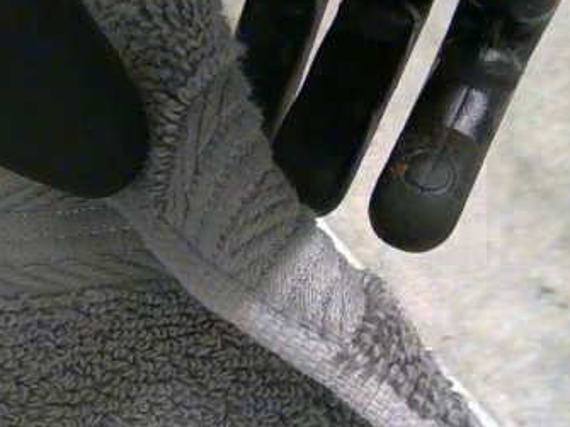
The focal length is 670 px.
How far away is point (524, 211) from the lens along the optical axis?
0.573 m

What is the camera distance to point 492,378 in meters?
0.604

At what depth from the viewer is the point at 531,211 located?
0.572 metres

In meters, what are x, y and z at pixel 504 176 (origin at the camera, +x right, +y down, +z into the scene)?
(0.178, -0.030, 0.573)

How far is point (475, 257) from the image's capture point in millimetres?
591

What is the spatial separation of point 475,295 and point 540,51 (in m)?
0.205

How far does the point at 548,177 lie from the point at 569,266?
75 mm

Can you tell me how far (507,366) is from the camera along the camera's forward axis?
59.9cm

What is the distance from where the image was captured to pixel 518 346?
0.593 m

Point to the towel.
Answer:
(12, 426)

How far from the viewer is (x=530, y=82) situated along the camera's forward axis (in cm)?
55.5

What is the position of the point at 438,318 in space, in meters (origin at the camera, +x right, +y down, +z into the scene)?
(0.134, 0.094, 0.609)

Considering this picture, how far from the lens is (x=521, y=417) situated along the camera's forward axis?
1.978ft
